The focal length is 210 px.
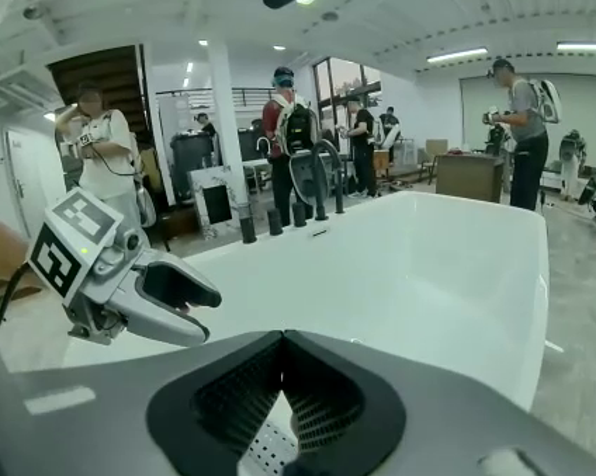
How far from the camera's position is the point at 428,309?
0.91 m

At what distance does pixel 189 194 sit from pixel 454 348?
10.124 ft

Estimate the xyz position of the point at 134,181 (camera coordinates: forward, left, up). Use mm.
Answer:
(1238, 1165, 393)

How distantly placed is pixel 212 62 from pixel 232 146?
1149 millimetres

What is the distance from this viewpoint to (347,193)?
3633mm

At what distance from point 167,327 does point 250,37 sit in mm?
3751

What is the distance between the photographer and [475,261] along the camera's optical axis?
2.779ft

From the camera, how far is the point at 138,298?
6.39 inches

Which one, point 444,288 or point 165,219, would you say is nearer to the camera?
point 444,288

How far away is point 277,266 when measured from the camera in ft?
2.26

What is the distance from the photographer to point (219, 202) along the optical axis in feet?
7.30

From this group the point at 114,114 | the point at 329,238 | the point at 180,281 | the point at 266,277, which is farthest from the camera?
the point at 114,114

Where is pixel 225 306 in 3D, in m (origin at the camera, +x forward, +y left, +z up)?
(0.618, 0.221, -0.214)

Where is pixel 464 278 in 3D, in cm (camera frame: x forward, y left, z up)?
(89.5, -81.4, -20.6)

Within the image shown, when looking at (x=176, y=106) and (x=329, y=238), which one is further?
(x=176, y=106)

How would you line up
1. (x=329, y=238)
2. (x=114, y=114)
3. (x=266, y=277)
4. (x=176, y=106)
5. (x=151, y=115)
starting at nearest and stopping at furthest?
(x=266, y=277)
(x=329, y=238)
(x=114, y=114)
(x=151, y=115)
(x=176, y=106)

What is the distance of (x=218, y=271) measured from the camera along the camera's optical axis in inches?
23.13

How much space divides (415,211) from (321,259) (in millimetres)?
645

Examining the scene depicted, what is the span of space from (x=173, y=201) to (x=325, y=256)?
8.306 ft

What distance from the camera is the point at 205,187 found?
2102 mm

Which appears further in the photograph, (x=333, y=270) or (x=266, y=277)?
(x=333, y=270)

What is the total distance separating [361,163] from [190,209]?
265.5 centimetres

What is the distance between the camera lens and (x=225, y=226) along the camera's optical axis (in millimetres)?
2326
